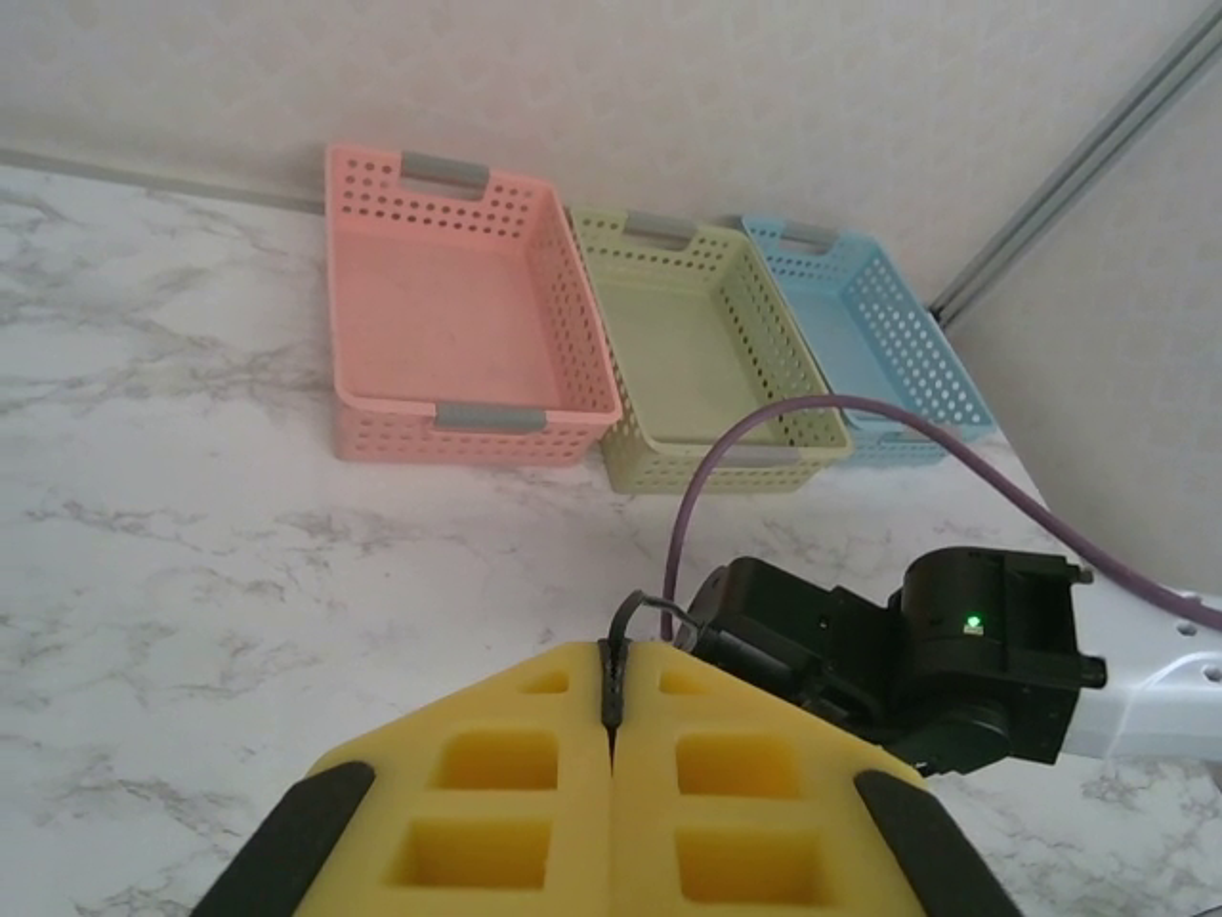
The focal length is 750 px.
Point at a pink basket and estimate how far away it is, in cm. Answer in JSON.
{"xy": [472, 362], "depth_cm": 65.3}
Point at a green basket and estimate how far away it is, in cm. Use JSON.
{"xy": [701, 333], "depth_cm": 79.9}
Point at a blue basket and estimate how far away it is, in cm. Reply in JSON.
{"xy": [881, 348], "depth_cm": 88.8}
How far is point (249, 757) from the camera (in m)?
0.420
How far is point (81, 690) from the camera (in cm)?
40.9
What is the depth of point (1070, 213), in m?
0.914
